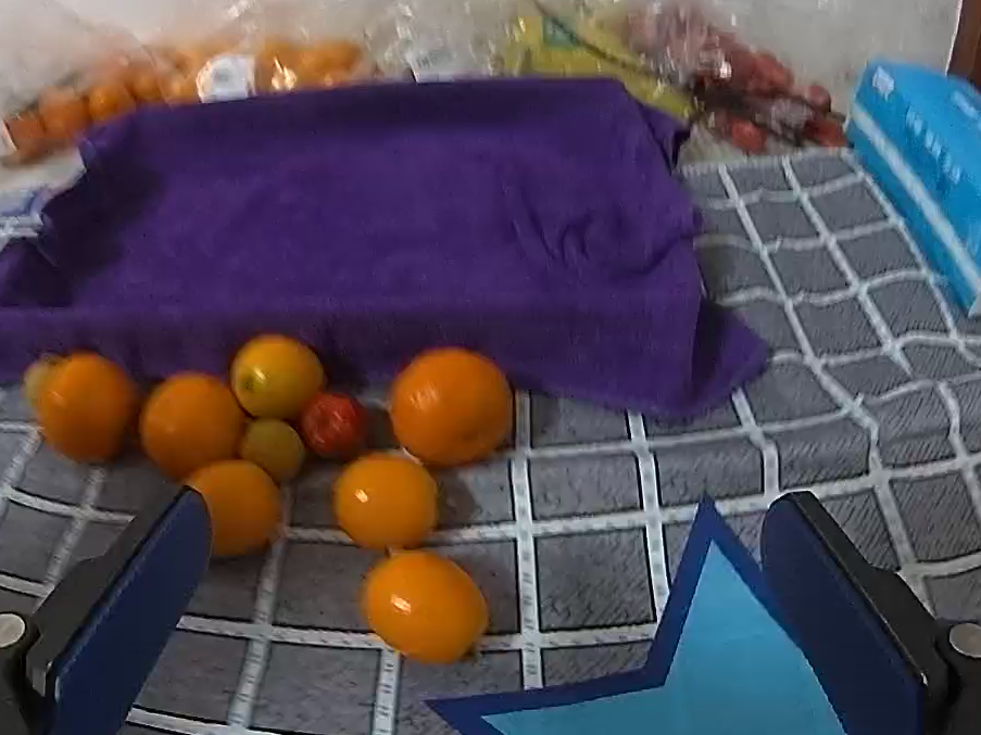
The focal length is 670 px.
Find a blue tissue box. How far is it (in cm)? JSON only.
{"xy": [967, 185], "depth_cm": 25.9}
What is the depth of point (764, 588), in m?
0.188
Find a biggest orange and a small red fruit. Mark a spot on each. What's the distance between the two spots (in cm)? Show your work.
Biggest orange: pixel (451, 407), depth ≈ 21.8 cm
Small red fruit: pixel (334, 423), depth ≈ 23.0 cm
Gap across the image ≈ 4.3 cm
Depth gap = 23.0 - 21.8 = 1.2 cm
Straight-line distance = sqrt(gap across the image^2 + depth gap^2) = sqrt(4.3^2 + 1.2^2) = 4.5 cm
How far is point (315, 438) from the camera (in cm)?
22.9
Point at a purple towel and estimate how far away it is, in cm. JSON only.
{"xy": [364, 228], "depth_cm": 33.9}
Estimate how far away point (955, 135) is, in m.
0.277
